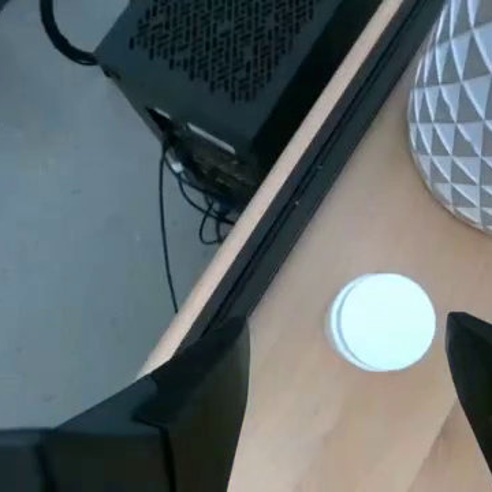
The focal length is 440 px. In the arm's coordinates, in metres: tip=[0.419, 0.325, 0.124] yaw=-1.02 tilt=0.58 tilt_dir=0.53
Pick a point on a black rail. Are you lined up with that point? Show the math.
Black rail: at (272, 205)
Going straight down, the gripper lands at: (329, 337)
Offset right in the image ≈ -0.024 m
Offset up in the image ≈ 0.065 m
Image right, in the arm's axes = (cos(yaw), sin(yaw)) = (cos(-1.02), sin(-1.02)) = (0.523, -0.852)
Image up, in the arm's axes = (-sin(yaw), cos(yaw)) = (0.852, 0.523)
Move = offset right × image right + offset up × image up = -0.024 × (0.523, -0.852) + 0.065 × (0.852, 0.523) = (0.043, 0.054) m
Goal = tip + move = (0.419, 0.325) + (0.043, 0.054) = (0.462, 0.379) m
Length of the move = √(0.043² + 0.054²) = 0.069 m
Lined up (within 0.02 m)? 0.069 ≥ 0.02, so no
